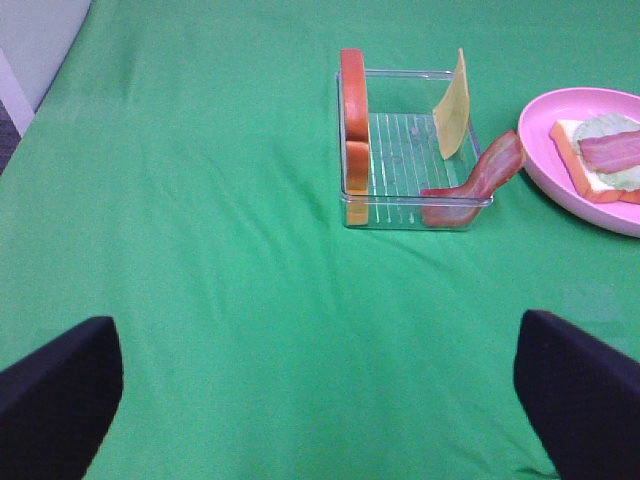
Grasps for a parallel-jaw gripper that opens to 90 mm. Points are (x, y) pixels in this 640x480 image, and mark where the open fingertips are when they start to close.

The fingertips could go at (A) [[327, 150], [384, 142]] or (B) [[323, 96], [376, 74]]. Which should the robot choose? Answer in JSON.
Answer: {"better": "A", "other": "off_balance"}

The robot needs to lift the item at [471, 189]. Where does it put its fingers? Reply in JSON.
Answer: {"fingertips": [[431, 179], [439, 230]]}

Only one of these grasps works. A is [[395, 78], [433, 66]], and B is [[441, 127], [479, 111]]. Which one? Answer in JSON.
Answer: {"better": "B", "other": "misses"}

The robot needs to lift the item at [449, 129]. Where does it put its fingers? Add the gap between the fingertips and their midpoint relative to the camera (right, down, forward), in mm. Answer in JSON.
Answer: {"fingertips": [[434, 99], [480, 103]], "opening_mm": 46, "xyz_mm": [140, -118, 500]}

